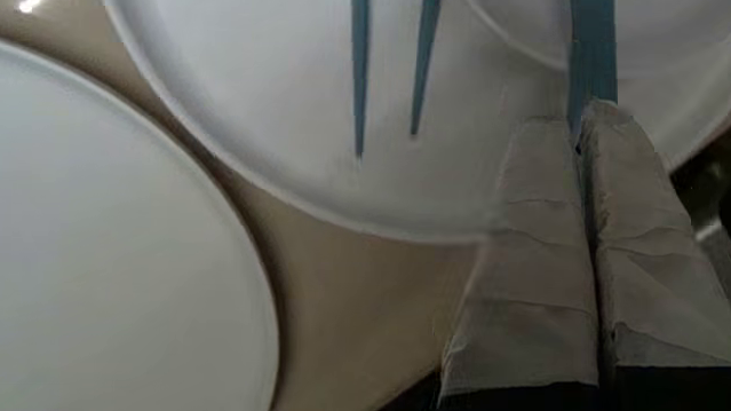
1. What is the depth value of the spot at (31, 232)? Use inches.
About 11.6 inches
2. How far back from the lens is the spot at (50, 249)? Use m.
About 0.298 meters
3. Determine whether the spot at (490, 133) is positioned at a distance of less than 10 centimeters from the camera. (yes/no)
No
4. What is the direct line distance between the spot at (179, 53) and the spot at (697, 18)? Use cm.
About 17.0 centimeters
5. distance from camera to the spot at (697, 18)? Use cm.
About 21.9 centimeters
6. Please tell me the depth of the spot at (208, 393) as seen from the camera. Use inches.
About 12.9 inches
